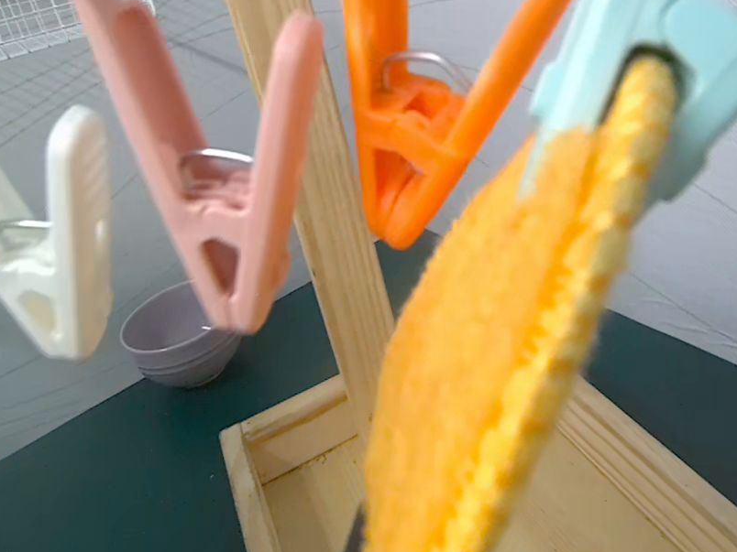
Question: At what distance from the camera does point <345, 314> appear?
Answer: 45 cm

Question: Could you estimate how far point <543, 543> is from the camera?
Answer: 40 cm

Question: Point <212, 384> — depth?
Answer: 61 cm

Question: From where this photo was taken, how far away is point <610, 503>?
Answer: 42 cm

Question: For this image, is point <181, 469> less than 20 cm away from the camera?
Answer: no

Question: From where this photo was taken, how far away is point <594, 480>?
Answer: 43 cm

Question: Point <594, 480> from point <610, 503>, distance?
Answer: 2 cm

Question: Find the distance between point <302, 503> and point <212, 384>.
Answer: 19 cm

